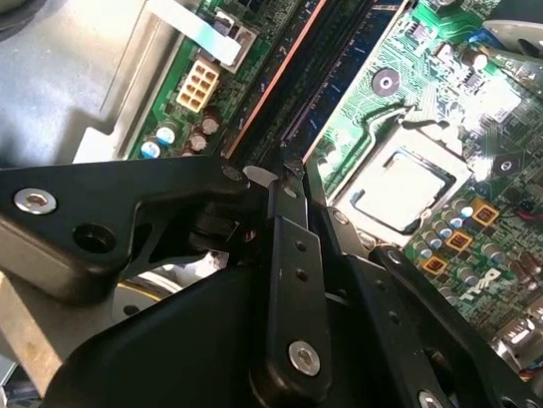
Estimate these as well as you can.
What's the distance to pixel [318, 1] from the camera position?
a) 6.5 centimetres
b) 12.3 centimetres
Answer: b
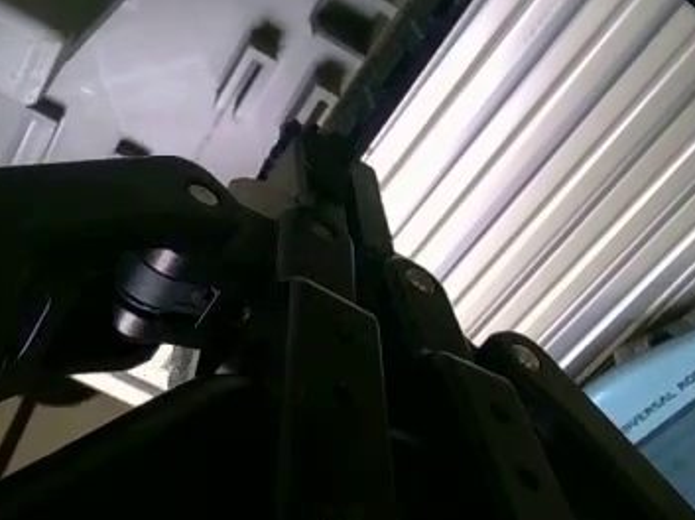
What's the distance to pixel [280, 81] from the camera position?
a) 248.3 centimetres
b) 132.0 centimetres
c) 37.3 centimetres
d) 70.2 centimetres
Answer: c
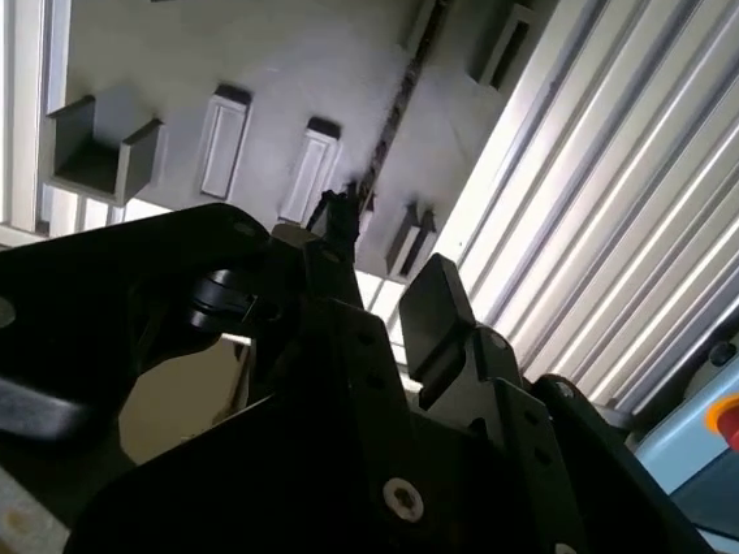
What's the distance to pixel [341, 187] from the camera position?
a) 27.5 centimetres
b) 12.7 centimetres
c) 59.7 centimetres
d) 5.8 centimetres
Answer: a
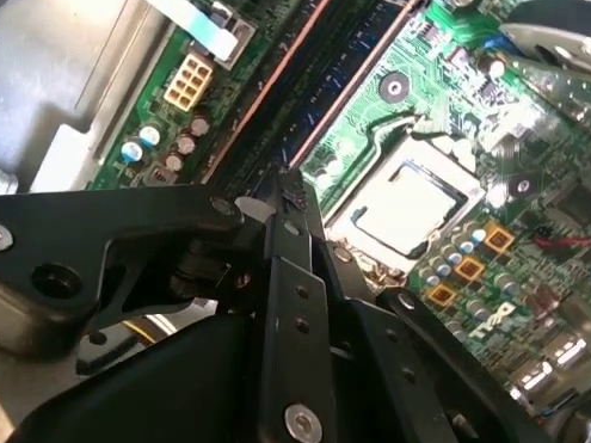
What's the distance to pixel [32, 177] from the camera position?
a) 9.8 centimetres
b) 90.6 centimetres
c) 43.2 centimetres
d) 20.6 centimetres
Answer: d
